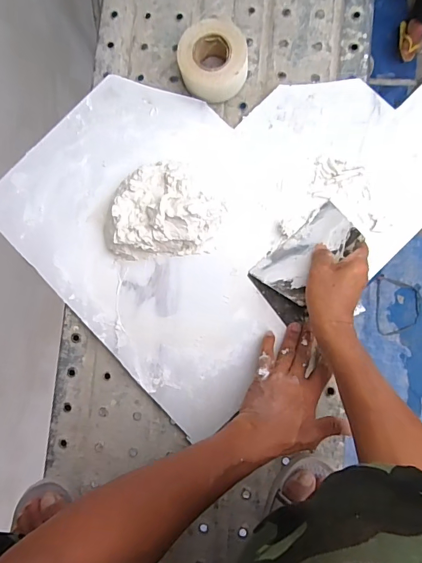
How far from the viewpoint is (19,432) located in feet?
4.621

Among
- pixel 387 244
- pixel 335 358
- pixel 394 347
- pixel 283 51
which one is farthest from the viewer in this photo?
pixel 394 347

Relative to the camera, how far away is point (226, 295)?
1.939 ft

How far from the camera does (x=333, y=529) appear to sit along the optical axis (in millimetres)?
200

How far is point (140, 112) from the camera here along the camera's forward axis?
0.633 m

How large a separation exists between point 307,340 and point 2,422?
1222mm

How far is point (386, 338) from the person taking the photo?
257.6 cm

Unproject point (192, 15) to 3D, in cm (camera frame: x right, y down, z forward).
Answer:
(-3.1, -43.8, 66.2)

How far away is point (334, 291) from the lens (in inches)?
19.00

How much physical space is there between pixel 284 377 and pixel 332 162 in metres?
0.322

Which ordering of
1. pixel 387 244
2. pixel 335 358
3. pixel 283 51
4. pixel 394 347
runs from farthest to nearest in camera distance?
pixel 394 347, pixel 283 51, pixel 387 244, pixel 335 358

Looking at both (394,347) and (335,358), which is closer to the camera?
(335,358)

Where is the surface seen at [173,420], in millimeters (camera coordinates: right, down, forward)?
(-54, 201, 583)

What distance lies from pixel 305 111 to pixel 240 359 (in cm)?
38.5

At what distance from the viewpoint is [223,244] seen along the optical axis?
1.972ft

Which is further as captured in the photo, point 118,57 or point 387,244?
point 118,57

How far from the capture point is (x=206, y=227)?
574 millimetres

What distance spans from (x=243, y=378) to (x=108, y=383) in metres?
0.204

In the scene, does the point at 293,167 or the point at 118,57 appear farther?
the point at 118,57

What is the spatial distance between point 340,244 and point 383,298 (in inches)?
90.19

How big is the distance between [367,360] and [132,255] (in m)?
0.348

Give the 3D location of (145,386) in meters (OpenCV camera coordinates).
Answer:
(-0.096, 0.153, 0.587)

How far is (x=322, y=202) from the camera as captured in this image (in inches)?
23.21
